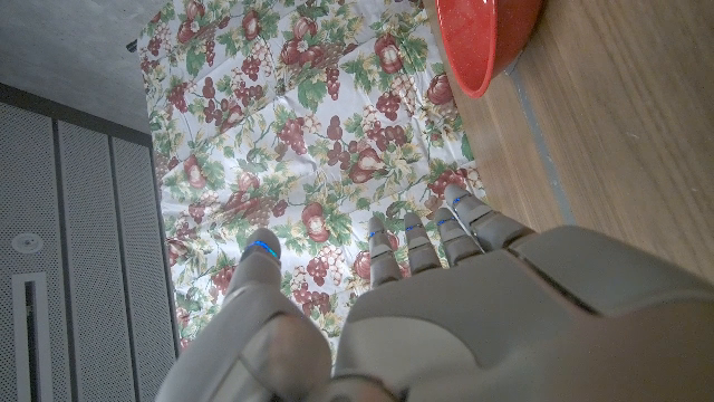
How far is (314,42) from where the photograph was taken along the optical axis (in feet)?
2.187

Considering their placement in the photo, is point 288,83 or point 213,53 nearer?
point 288,83

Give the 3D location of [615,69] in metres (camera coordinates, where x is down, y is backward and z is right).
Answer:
(-0.082, -0.154, 0.160)

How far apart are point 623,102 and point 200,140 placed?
86.6cm

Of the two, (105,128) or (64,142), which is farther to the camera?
(105,128)

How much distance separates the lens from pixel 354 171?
0.604 meters

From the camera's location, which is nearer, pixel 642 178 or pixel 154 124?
pixel 642 178

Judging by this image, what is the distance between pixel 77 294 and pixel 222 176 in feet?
2.991

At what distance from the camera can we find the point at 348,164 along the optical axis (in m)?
0.615

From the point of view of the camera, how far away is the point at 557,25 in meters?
0.191

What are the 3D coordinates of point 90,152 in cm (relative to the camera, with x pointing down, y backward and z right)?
(-26.8, -118.4, -127.9)

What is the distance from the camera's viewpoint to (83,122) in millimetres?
1185

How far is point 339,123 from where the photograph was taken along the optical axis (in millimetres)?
628

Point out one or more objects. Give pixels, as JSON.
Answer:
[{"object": "bowl", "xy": [484, 40]}]

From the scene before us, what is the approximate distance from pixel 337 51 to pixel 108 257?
133.2 centimetres

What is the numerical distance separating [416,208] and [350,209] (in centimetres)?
14.6

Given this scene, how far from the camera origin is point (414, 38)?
57.7cm

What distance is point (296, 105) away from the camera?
641 millimetres
